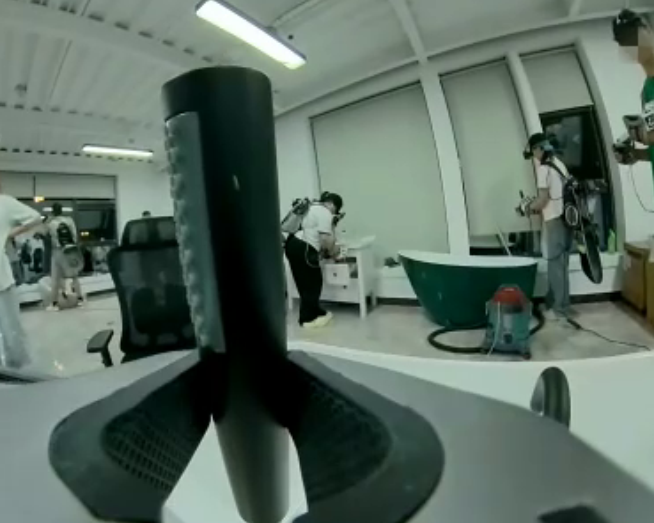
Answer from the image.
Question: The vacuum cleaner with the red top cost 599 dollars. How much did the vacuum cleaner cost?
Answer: The vacuum cleaner cost 599 dollars.

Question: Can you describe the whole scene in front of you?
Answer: You are in a white room with strip lights on the ceiling and pale blinds over the windows. Several people are standing or bending around the room, some wearing headgear and carrying equipment. A green bathtub, a vacuum cleaner with a red top, a white desk and a black office chair are also in view.

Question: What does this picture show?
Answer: A wide-angle view of a bright white room where several people work with equipment on their backs or in their hands, with dark gripper-like parts in the foreground.

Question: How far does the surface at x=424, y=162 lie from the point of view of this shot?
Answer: Looks like 2.98 metres.

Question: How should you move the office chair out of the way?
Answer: Push it gently by its backrest.

